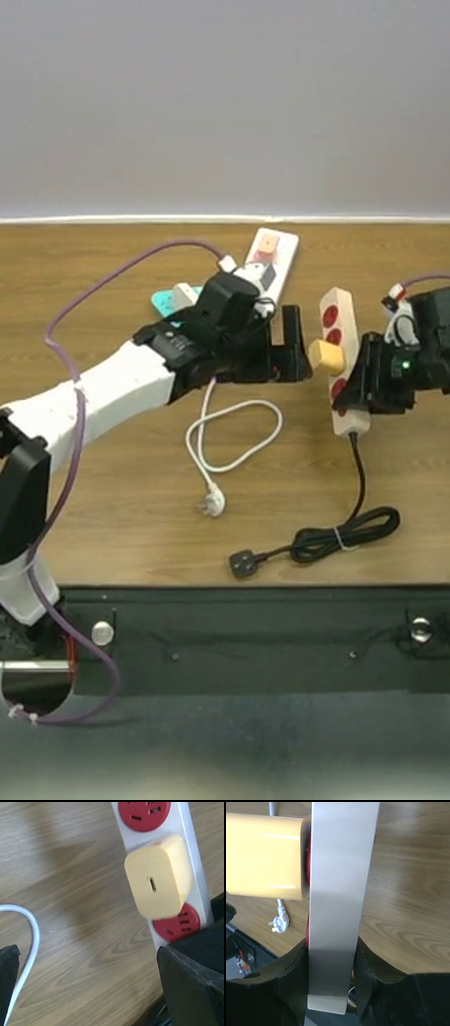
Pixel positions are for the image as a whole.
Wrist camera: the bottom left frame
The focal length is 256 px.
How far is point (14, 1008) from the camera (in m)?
0.273
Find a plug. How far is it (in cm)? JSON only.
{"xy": [158, 877], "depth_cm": 14.2}
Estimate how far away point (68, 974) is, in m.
0.300
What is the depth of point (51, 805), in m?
0.265
